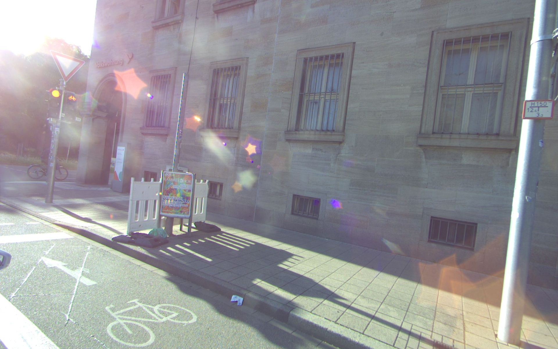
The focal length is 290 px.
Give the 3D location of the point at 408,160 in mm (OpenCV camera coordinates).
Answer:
(2836, -473, 6342)

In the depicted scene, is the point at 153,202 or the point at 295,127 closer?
the point at 153,202

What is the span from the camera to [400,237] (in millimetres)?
6336

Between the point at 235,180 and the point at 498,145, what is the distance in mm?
6498

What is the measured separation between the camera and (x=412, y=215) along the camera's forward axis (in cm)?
623

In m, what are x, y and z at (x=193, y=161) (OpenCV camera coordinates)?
(-2.98, -0.68, 9.83)

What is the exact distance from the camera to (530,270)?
3005 millimetres

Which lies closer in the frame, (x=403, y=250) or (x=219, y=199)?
(x=403, y=250)

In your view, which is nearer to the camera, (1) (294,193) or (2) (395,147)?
(2) (395,147)

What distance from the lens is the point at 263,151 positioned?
8.36 meters

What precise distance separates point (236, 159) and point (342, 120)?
11.4 ft

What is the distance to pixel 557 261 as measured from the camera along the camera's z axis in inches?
197

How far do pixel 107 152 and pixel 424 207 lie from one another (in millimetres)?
14613

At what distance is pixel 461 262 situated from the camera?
5.69m

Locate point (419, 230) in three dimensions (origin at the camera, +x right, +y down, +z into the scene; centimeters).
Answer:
(298, 100, 614)

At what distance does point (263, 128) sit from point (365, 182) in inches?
132

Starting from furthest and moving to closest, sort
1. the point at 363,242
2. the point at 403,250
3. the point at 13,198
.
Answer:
the point at 13,198 > the point at 363,242 > the point at 403,250

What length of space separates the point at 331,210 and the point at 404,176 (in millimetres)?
1855

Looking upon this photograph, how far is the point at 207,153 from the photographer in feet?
31.3

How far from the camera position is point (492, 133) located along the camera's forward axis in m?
5.79

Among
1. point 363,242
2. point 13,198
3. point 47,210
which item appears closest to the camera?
point 363,242

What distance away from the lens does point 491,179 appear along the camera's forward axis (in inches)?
219

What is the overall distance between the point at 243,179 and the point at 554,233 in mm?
7038
